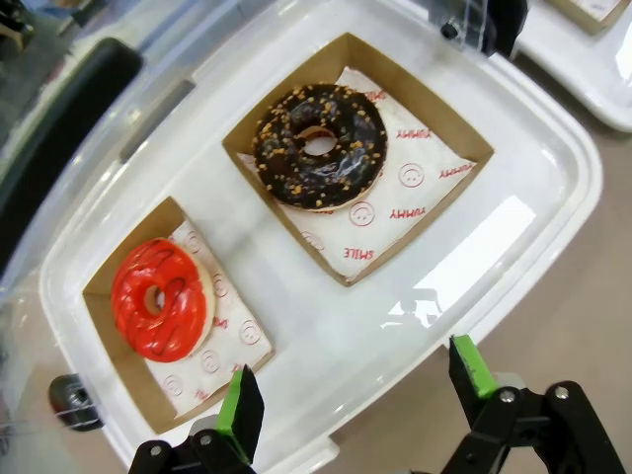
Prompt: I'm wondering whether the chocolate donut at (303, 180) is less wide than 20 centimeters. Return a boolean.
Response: true

